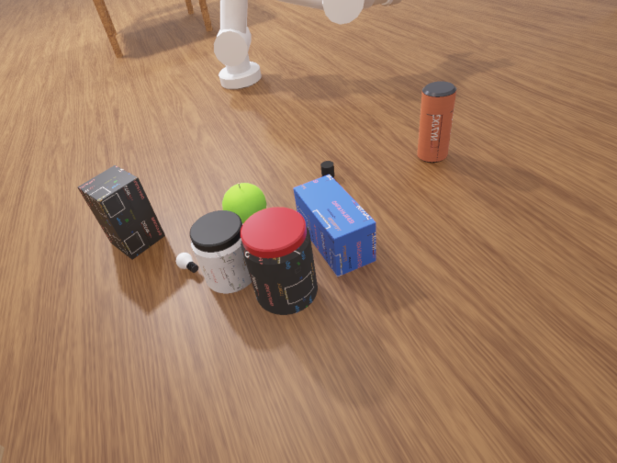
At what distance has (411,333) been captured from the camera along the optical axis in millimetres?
512

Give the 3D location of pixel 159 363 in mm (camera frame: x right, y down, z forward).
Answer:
(-195, 172, 512)

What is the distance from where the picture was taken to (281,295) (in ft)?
1.687

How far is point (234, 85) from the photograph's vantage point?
3.728ft

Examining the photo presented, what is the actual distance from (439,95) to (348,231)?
302 mm

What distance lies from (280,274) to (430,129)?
408 millimetres

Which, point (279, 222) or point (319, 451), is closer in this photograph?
point (319, 451)

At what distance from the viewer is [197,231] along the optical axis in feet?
1.778

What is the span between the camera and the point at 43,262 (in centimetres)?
68.4

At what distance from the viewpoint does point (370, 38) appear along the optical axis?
4.284ft

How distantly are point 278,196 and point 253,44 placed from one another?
0.912 meters

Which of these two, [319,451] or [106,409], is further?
[106,409]

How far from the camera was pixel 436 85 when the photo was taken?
2.300ft

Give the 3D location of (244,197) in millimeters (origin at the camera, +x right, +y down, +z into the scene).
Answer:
(-105, -56, 650)

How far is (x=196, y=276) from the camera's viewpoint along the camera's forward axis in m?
0.619

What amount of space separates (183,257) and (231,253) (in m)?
0.126

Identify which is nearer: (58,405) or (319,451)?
(319,451)

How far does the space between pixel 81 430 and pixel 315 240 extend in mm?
395

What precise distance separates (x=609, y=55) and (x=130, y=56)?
59.46 inches

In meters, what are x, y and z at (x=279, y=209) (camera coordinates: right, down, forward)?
(-0.038, -0.028, 0.518)

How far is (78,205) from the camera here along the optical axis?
80.5cm
